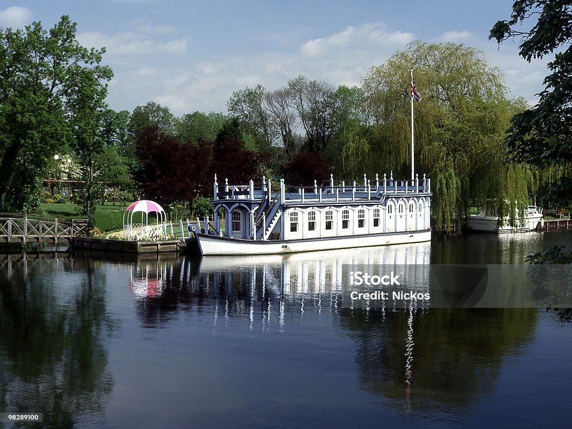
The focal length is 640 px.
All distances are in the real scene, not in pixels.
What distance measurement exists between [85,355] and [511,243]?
37.9m

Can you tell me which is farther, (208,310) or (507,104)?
(507,104)

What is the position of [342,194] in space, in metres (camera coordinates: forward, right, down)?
(45.62, 3.98, -1.40)

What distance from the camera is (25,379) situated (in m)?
15.4

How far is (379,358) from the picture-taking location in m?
17.3

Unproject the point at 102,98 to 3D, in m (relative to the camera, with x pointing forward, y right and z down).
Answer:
(52.31, -14.90, -9.41)

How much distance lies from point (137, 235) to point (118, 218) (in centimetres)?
1613

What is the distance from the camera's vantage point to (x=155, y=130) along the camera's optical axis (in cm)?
5488

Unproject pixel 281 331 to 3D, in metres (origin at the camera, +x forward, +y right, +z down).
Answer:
(20.33, -0.15, 3.69)

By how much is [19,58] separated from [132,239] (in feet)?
59.4

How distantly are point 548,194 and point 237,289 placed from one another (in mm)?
17937

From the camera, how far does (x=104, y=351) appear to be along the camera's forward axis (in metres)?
18.0

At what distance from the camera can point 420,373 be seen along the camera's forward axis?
15.9 metres

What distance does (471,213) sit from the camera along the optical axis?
65.2m

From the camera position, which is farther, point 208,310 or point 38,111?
point 38,111

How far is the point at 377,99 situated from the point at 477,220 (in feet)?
47.1

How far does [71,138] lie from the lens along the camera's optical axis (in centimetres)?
5028

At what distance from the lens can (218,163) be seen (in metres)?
59.5

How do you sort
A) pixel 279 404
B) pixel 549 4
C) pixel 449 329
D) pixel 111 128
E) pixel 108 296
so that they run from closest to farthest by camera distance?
pixel 549 4 < pixel 279 404 < pixel 449 329 < pixel 108 296 < pixel 111 128

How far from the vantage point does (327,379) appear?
15.5 m

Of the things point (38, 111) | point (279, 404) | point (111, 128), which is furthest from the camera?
point (111, 128)

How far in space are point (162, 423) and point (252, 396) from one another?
2.29m

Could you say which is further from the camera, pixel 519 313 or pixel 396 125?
pixel 396 125
